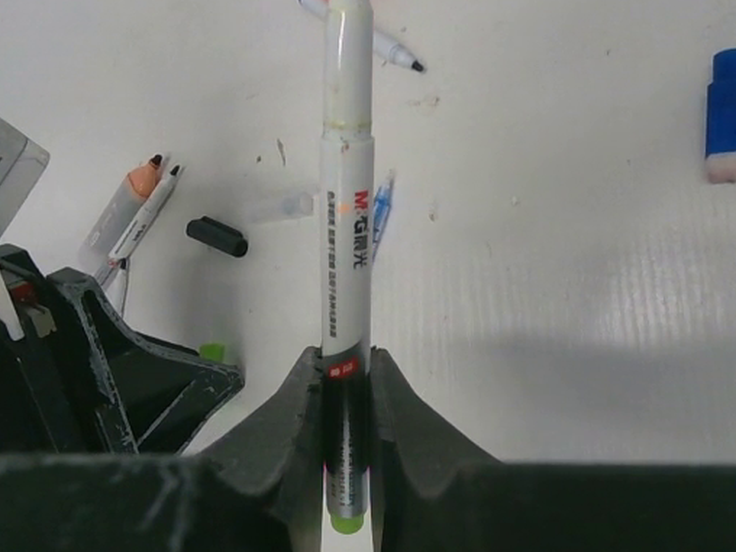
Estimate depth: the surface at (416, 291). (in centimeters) Measured from the camera, the surface at (416, 291) is 25 cm away.
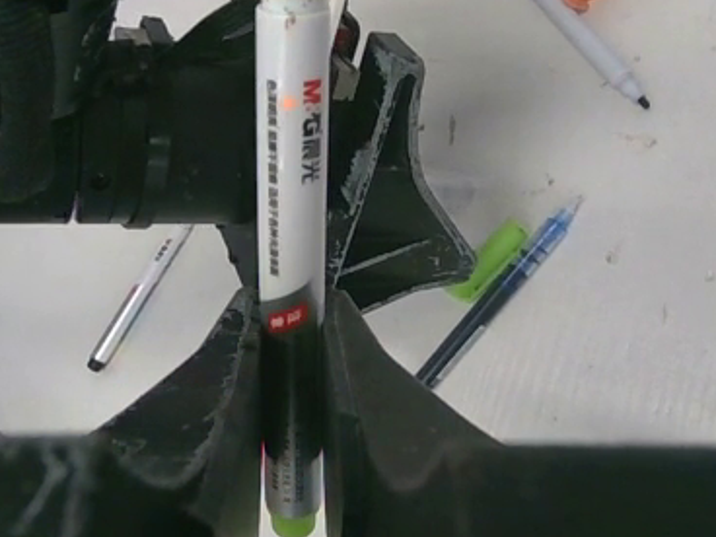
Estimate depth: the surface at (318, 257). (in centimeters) Measured from the camera, the surface at (318, 257) is 11 cm away.
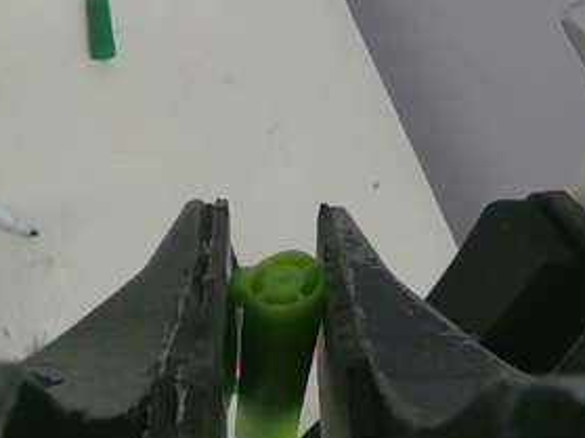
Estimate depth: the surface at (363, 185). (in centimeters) Measured from the camera, the surface at (363, 185) is 63 cm away.
